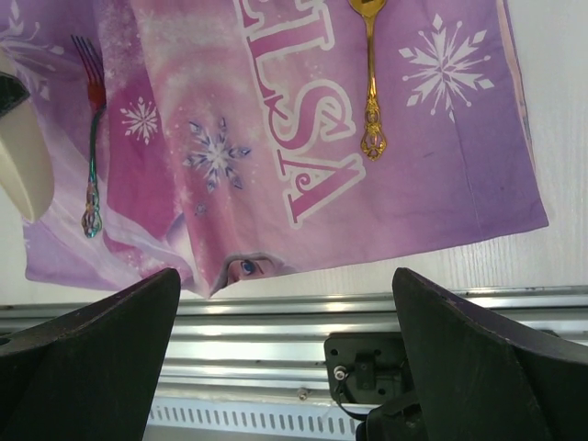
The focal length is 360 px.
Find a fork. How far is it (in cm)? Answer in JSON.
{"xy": [90, 59], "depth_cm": 34.6}
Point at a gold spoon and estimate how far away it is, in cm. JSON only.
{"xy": [374, 142], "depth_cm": 29.6}
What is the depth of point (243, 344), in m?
0.38
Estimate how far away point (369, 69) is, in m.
0.28
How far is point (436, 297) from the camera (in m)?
0.11
